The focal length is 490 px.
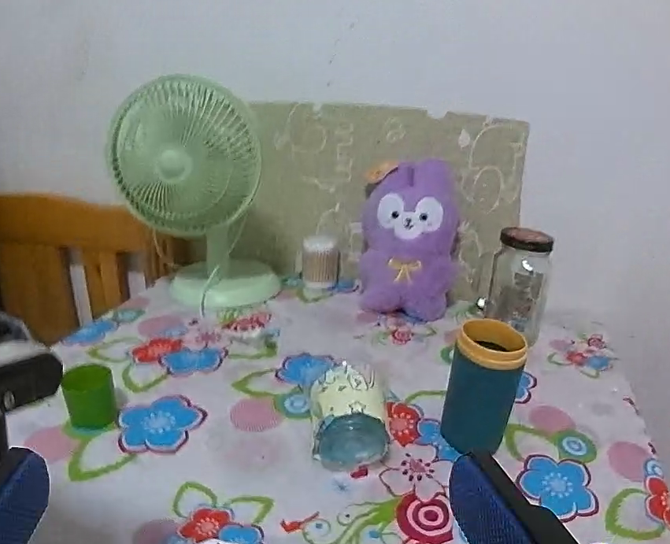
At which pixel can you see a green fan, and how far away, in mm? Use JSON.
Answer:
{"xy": [185, 171], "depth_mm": 570}

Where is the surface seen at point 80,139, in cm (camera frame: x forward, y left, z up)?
(83.2, 48.5, 27.2)

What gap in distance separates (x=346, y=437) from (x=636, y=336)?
1.933 ft

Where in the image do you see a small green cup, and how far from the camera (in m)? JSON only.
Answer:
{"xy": [87, 395], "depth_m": 0.380}

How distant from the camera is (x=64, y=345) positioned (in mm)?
542

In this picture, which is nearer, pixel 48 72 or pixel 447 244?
pixel 447 244

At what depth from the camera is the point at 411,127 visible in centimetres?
69.7

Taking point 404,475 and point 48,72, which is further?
point 48,72

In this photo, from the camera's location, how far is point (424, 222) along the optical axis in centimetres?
65.3

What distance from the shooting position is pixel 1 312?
988 millimetres

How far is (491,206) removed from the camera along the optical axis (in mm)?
700

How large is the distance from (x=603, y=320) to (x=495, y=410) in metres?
0.441

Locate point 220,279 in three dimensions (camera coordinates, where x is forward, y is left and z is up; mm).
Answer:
(716, 171, -10)

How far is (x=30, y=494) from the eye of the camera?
0.277 feet

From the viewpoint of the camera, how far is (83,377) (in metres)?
0.414

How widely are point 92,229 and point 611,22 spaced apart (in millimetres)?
972

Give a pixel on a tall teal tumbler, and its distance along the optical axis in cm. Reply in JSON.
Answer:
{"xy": [483, 384], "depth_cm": 36.9}

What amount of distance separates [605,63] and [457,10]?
23.1 cm

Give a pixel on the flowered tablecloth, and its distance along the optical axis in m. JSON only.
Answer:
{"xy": [330, 533], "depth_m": 0.308}

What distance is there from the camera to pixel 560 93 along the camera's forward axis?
621mm

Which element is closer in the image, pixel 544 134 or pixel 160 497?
pixel 160 497
